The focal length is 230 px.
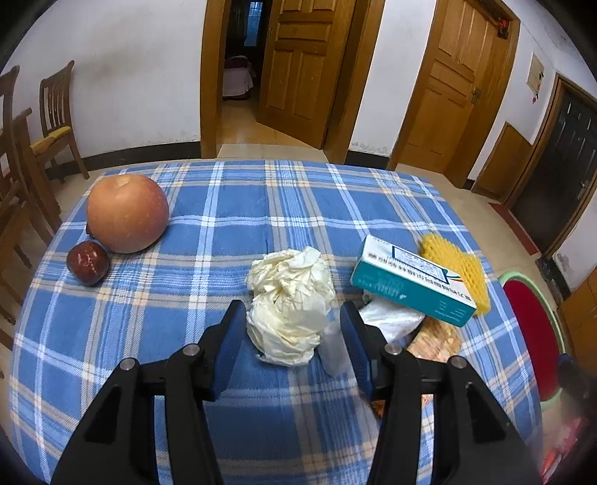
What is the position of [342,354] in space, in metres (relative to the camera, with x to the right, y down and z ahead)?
(0.027, 0.063, 0.121)

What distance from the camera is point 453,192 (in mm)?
1671

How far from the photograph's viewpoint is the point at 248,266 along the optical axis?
6.92 inches

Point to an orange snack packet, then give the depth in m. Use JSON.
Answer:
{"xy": [434, 336], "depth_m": 0.132}

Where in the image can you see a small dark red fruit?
(89, 262)

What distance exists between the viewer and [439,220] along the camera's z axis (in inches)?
10.29

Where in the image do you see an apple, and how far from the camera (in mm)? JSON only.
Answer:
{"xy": [127, 212], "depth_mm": 135}

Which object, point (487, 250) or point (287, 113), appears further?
point (287, 113)

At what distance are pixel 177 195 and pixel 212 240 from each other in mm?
85

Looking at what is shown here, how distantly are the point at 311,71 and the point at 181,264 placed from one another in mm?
1753

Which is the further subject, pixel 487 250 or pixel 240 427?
pixel 487 250

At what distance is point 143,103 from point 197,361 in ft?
5.142

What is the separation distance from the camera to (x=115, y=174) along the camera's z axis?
24.6 centimetres

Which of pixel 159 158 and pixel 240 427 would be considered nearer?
pixel 240 427

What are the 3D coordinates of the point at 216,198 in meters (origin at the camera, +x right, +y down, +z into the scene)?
(-0.084, -0.051, 0.227)

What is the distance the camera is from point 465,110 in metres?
1.368

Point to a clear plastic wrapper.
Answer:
(387, 318)

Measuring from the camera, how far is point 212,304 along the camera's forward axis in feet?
0.495

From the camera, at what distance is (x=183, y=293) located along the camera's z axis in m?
0.152

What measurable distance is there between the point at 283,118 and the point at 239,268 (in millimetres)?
1937

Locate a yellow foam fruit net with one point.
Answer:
(459,269)

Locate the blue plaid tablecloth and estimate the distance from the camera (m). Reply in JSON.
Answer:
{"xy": [223, 208], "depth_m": 0.219}

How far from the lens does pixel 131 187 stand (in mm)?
140
